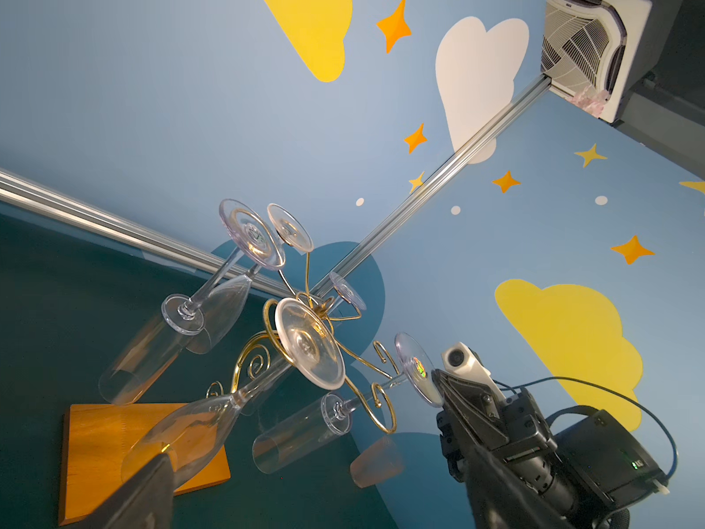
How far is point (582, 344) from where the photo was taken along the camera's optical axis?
68.1 centimetres

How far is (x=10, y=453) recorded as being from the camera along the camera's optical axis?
0.835ft

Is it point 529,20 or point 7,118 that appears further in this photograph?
point 529,20

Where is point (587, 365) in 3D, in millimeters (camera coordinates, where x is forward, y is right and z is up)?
(669, 486, -200)

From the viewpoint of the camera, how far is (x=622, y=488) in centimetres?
28.8

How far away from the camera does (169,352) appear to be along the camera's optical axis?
0.874ft

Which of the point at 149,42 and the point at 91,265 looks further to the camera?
the point at 91,265

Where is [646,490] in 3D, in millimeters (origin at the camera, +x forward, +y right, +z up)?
(284, 263, -191)

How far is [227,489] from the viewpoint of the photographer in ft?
1.372

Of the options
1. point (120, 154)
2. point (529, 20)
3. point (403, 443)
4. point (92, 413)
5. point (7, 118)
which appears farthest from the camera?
point (403, 443)

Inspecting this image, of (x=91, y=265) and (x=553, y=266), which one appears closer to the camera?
(x=91, y=265)

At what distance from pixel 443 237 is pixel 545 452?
626 mm

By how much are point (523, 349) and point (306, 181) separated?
2.004ft

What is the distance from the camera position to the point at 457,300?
80.3 centimetres

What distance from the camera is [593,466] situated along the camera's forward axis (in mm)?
304

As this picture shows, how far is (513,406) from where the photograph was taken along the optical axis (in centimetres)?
30.6

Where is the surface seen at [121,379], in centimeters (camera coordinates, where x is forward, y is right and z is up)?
(27.7, -24.2, -11.2)

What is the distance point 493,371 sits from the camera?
730mm

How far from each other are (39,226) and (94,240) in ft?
0.252

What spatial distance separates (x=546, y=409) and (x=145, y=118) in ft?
3.016

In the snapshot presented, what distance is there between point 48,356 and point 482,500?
50.0cm

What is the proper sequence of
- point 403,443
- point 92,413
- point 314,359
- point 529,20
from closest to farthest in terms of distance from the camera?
point 314,359
point 92,413
point 529,20
point 403,443

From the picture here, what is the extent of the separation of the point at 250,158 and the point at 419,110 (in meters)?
0.387
